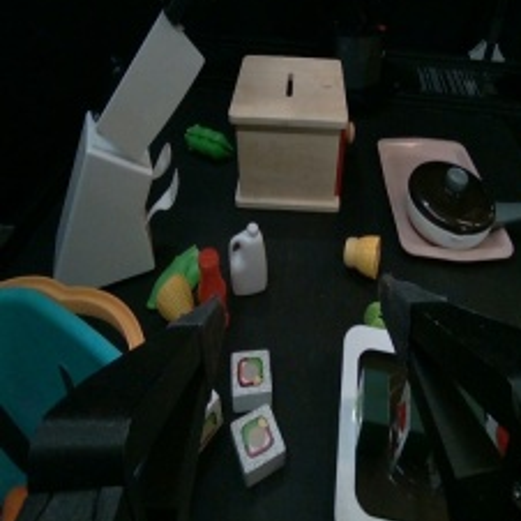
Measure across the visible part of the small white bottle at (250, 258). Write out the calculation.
Physical size ≈ 3.9 cm
Edges: (229, 258), (266, 258)
Apparent size = 266 − 229 = 37 px
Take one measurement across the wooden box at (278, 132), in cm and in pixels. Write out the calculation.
Physical size ≈ 12.8 cm
Edges: (235, 130), (339, 135)
Apparent size = √((339 − 235)² + (135 − 130)²) = 104 px
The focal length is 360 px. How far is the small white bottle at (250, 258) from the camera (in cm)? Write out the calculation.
Distance = focal length × physical size / apparent size = 360 × 3.9 / 37 = 37.9 cm
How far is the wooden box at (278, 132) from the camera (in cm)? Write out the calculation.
Distance = focal length × physical size / apparent size = 360 × 12.8 / 104 = 44.3 cm
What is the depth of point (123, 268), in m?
0.406
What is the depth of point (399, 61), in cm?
81.8
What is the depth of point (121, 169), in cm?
35.8
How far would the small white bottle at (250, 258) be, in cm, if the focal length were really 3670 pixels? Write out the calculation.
Distance = focal length × physical size / apparent size = 3670 × 3.9 / 37 = 386.8 cm
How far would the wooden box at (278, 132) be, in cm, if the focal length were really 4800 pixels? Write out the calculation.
Distance = focal length × physical size / apparent size = 4800 × 12.8 / 104 = 590.8 cm
